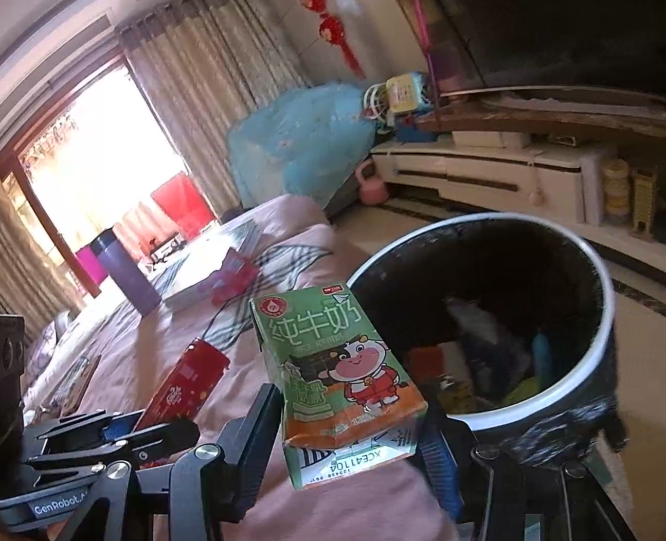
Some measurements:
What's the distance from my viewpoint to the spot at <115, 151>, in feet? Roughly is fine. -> 9 ft
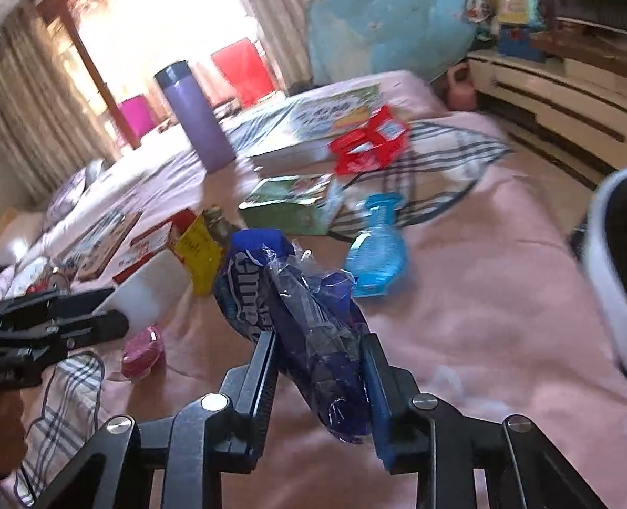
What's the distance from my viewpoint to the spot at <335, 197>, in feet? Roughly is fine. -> 1 ft
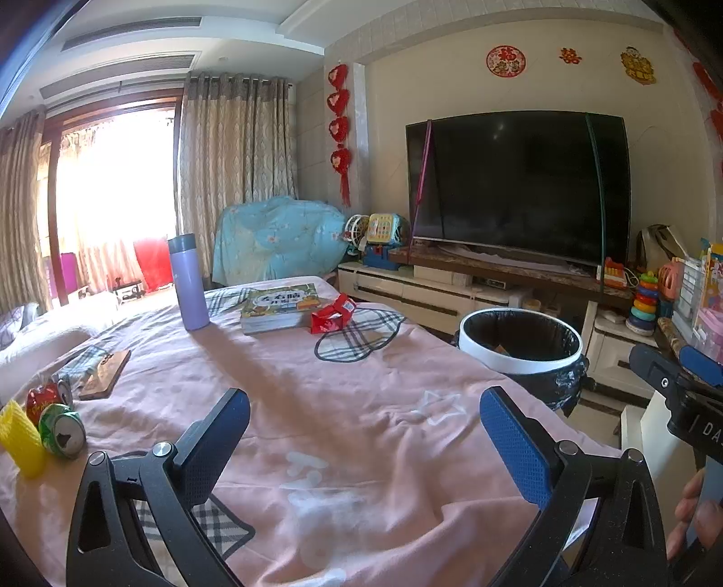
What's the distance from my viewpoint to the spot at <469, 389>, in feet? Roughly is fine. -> 1 ft
